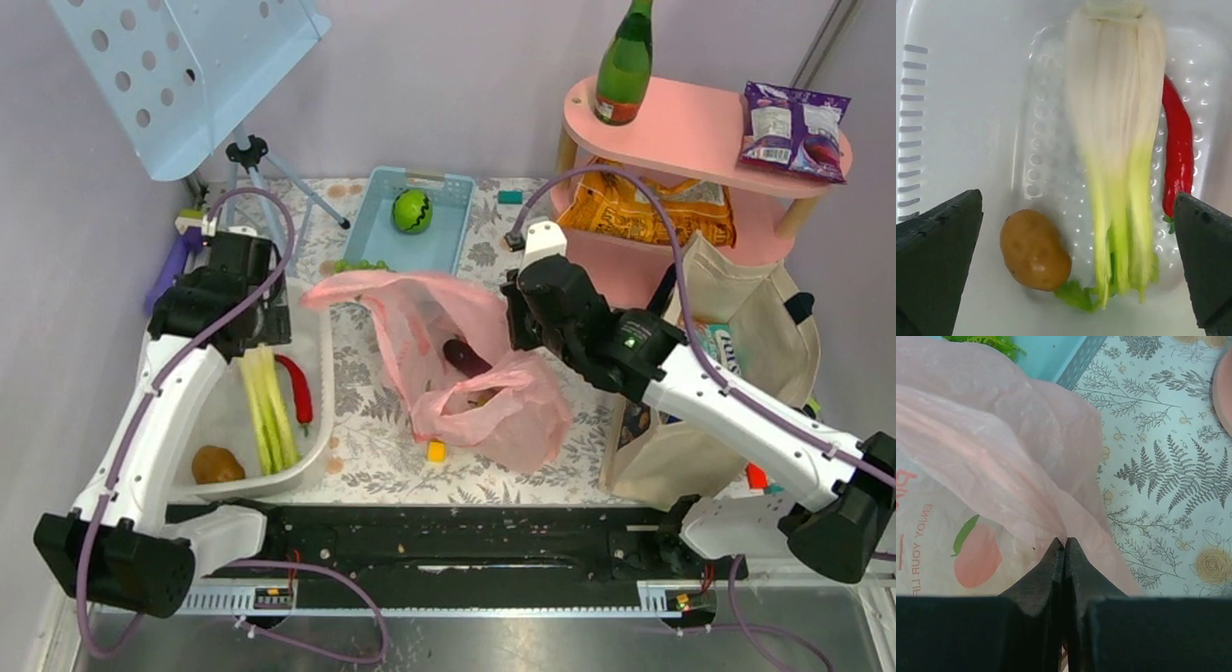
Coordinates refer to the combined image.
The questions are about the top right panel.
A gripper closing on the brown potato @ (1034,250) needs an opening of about 63 millimetres.
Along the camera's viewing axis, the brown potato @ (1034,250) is 336 millimetres out.
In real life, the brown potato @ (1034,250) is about 89 millimetres long.
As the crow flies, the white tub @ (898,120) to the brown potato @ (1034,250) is 178 millimetres.
